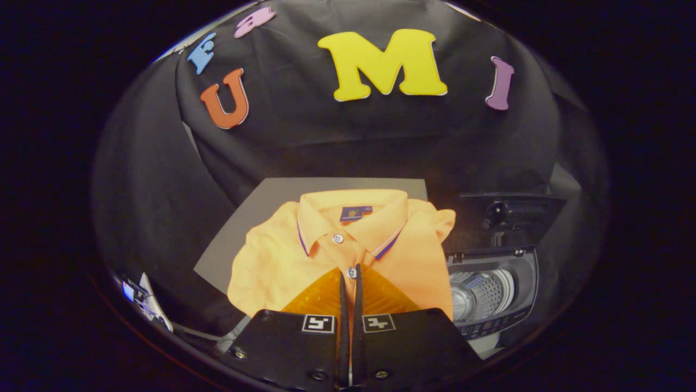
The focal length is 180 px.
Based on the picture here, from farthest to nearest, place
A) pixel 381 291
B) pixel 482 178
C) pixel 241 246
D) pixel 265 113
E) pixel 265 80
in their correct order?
pixel 482 178 > pixel 265 113 > pixel 265 80 > pixel 241 246 > pixel 381 291

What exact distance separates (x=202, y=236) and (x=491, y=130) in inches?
60.20

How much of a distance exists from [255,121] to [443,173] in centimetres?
84.4

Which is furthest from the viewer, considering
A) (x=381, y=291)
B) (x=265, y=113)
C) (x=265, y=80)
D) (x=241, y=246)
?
(x=265, y=113)

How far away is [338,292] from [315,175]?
2.406 feet

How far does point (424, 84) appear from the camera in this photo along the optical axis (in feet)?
1.301

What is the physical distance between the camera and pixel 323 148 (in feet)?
2.203

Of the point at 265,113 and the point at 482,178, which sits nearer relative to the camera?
the point at 265,113

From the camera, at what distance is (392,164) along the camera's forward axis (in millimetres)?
696

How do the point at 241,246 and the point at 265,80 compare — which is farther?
the point at 265,80

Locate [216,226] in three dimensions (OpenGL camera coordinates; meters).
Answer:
(-0.790, -0.153, -0.809)

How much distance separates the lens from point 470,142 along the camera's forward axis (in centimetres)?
56.3

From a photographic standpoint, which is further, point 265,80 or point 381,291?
point 265,80

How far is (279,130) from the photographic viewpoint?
0.620 m

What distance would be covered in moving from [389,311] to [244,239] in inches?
11.42

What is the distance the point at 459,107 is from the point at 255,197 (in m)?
0.705

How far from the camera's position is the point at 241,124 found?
1.954ft

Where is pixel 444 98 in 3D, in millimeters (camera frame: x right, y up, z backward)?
(304, 398, -433)

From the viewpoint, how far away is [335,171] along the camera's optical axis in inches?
29.69

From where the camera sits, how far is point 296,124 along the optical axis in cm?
59.3

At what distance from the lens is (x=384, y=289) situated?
10.7 centimetres

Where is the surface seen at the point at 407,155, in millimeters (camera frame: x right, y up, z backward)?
(215, 212, -654)

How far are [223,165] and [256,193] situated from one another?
65.2 centimetres
